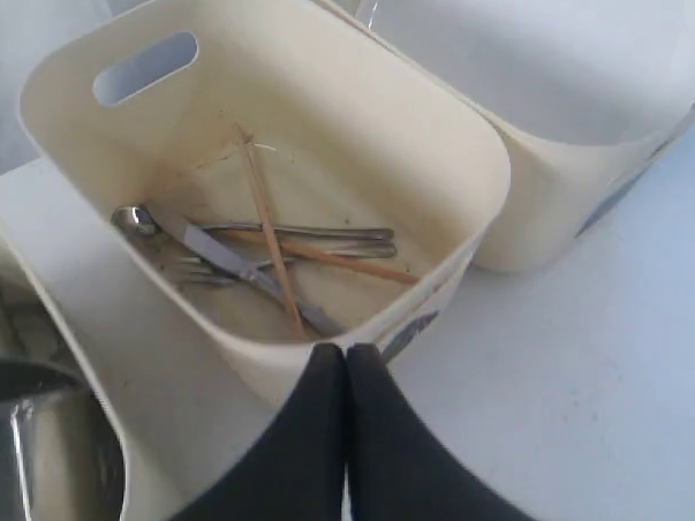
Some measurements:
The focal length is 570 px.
The camera is separated from the knife seen at (x=229, y=258) by 42.6 cm.
The camera sees the chopsticks seen at (x=267, y=225) at a depth of 44.3 cm.
Relative to the camera, the spot at (x=681, y=486) is deeper than the spot at (x=291, y=429) by 26.8 cm.
